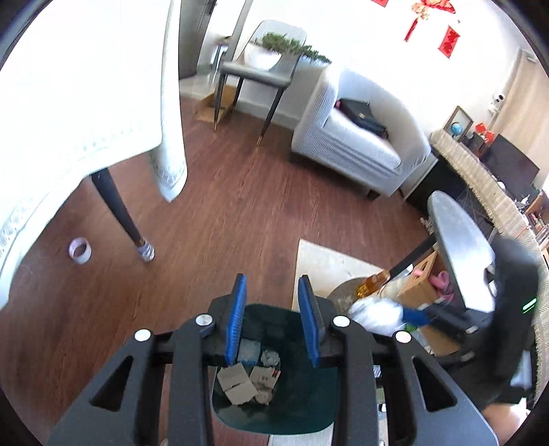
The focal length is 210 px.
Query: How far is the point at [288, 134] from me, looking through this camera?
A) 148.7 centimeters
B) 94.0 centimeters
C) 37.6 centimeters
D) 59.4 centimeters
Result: A
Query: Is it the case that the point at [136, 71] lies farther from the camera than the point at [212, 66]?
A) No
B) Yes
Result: A
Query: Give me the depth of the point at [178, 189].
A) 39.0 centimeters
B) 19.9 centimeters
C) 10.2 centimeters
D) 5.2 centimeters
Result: A
